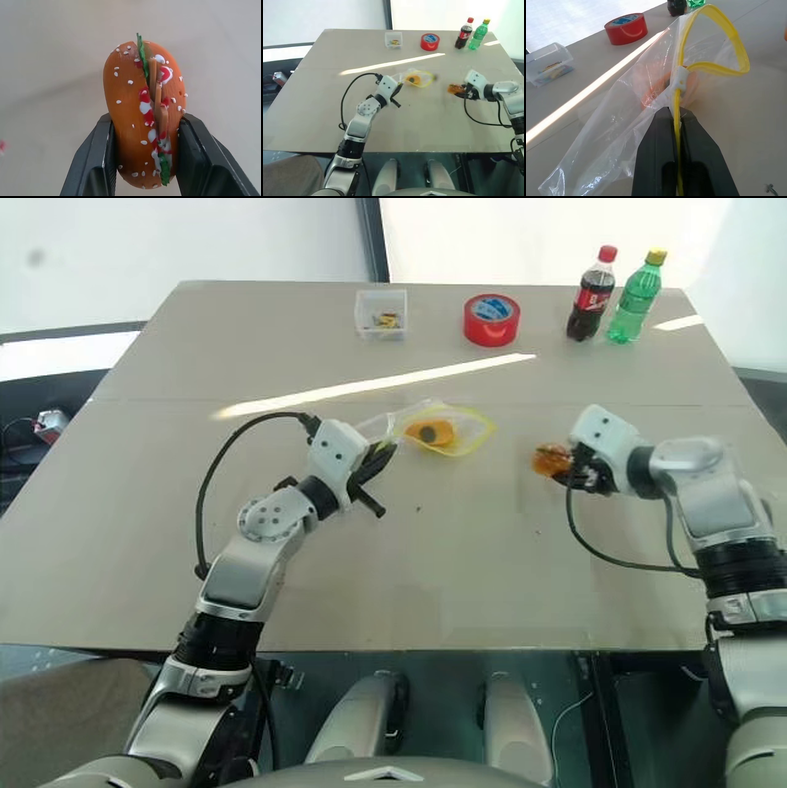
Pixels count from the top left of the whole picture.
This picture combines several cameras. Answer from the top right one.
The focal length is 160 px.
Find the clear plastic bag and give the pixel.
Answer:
(648, 122)

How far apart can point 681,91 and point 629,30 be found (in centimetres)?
40.7

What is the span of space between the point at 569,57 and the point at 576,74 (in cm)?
9.4

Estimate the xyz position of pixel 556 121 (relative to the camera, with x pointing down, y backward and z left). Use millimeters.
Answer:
(35, -264, 163)

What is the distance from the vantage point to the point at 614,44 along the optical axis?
1.546 feet

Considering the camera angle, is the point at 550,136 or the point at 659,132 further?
the point at 550,136

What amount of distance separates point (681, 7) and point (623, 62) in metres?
0.315

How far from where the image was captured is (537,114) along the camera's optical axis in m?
0.293

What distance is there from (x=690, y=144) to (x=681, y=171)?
0.013 metres

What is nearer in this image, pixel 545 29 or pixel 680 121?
pixel 680 121

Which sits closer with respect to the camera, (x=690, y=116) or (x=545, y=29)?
(x=690, y=116)

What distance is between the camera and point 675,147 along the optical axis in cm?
6.5

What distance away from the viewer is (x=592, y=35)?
1.989 feet

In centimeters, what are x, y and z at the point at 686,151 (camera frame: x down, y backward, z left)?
(2.0, -6.2, -1.1)

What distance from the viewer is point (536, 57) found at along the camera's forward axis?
40.6 centimetres

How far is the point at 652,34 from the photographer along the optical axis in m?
0.478

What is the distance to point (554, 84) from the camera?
1.224 feet

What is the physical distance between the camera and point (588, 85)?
333 mm
